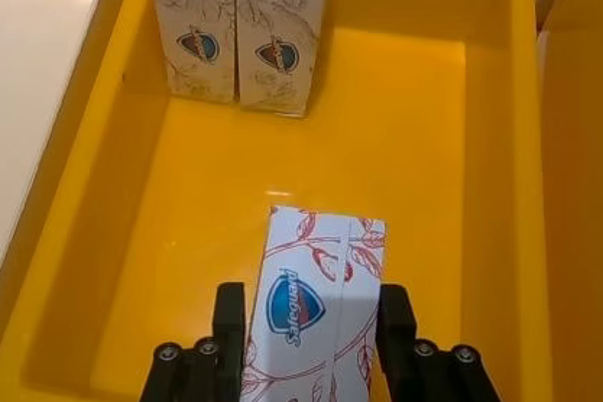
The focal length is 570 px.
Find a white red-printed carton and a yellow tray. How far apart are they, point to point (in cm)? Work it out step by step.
White red-printed carton: at (314, 314), depth ≈ 16.4 cm
Yellow tray: at (417, 138), depth ≈ 29.8 cm
Difference across the image ≈ 9.0 cm
Depth difference = 29.8 − 16.4 = 13.4 cm
Straight-line distance = √(difference across the image² + depth difference²) = √(9.0² + 13.4²) = 16.1 cm
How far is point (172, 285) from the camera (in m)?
0.266
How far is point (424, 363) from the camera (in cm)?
14.7
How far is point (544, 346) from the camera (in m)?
0.187
